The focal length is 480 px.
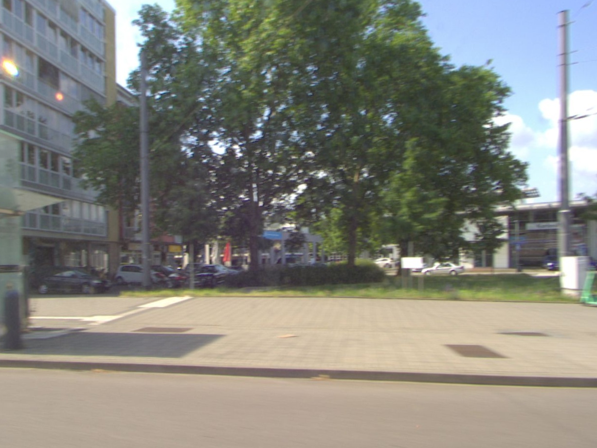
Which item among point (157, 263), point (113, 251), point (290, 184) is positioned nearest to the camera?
point (290, 184)

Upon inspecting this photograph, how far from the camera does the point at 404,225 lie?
64.7 feet

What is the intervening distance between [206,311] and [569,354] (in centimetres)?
942

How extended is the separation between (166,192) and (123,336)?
15.3 m

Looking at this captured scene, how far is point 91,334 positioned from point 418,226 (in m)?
13.6

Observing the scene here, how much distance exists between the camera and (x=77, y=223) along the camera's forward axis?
3267 centimetres

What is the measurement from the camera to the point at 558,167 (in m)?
19.5

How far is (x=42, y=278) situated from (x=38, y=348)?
19385mm

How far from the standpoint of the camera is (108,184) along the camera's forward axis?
22.5 metres

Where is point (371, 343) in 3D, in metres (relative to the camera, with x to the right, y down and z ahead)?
(1.34, 2.13, 8.92)

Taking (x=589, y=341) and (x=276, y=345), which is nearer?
(x=276, y=345)

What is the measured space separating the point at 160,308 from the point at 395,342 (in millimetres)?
8344

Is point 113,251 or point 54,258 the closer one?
point 54,258

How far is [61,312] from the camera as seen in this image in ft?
45.6

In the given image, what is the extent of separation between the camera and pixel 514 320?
12.8 meters

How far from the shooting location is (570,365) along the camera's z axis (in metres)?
7.18

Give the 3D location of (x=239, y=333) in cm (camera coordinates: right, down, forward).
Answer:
(-129, 231, 1028)

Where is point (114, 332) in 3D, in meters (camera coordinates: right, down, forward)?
(-4.15, 2.33, 10.21)

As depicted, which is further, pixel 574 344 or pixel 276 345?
pixel 574 344

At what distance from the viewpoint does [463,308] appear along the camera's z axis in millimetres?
15250

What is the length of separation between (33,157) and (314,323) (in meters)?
24.2

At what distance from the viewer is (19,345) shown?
8014mm

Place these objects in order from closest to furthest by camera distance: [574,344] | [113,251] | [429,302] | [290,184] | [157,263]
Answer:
[574,344] < [429,302] < [290,184] < [113,251] < [157,263]
